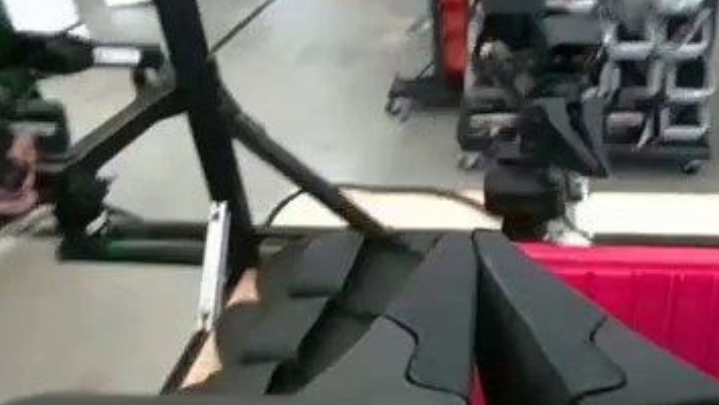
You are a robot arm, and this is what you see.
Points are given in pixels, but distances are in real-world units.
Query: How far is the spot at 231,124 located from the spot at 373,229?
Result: About 21.2 centimeters apart.
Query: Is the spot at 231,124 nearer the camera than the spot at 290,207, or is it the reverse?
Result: The spot at 231,124 is nearer.
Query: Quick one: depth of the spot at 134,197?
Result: 282.6 centimeters or so.
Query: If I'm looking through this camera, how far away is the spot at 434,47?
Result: It's 274.4 centimeters away.
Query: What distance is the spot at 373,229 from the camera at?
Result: The camera is 81.1 centimeters from the spot at 373,229.
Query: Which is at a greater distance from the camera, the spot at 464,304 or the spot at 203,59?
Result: Looks like the spot at 203,59.
